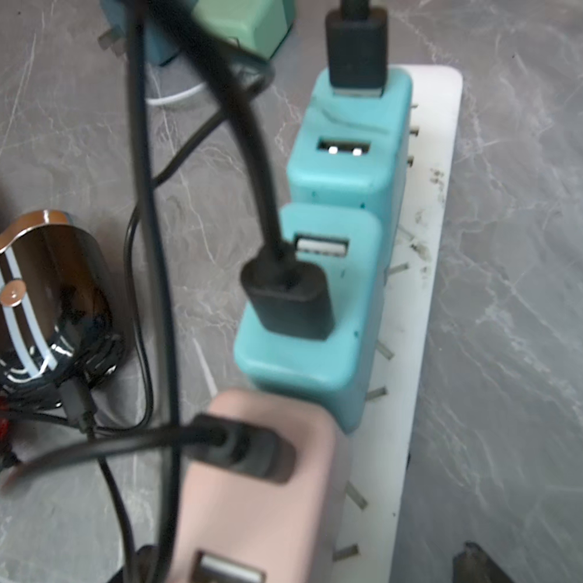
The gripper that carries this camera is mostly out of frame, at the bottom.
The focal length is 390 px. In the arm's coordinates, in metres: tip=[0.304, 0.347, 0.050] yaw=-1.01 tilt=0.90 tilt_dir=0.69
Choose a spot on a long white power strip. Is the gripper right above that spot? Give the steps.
Long white power strip: at (421, 255)
Where the gripper would land: (311, 565)
Gap right in the picture ≈ 0.035 m
Gap up in the picture ≈ 0.086 m
Picture right, in the arm's axes = (cos(yaw), sin(yaw)) = (cos(-1.01), sin(-1.01)) = (0.532, -0.847)
Picture up, in the arm's axes = (-sin(yaw), cos(yaw)) = (0.847, 0.532)
Move = gap right × picture right + gap up × picture up = 0.035 × (0.532, -0.847) + 0.086 × (0.847, 0.532) = (0.091, 0.016) m
New position = tip + move = (0.304, 0.347) + (0.091, 0.016) = (0.395, 0.363) m
Distance to move = √(0.091² + 0.016²) = 0.092 m
Lined up (within 0.02 m)? 0.092 ≥ 0.02, so no
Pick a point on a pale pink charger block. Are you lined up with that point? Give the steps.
Pale pink charger block: at (252, 526)
Where the gripper would land: (311, 565)
Gap right in the picture ≈ -0.004 m
Gap up in the picture ≈ 0.007 m
Picture right, in the arm's axes = (cos(yaw), sin(yaw)) = (cos(-1.01), sin(-1.01)) = (0.532, -0.847)
Picture up, in the arm's axes = (-sin(yaw), cos(yaw)) = (0.847, 0.532)
Move = gap right × picture right + gap up × picture up = -0.004 × (0.532, -0.847) + 0.007 × (0.847, 0.532) = (0.004, 0.007) m
New position = tip + move = (0.304, 0.347) + (0.004, 0.007) = (0.308, 0.354) m
Distance to move = √(0.004² + 0.007²) = 0.008 m
Lined up (within 0.02 m)? 0.008 < 0.02, so yes
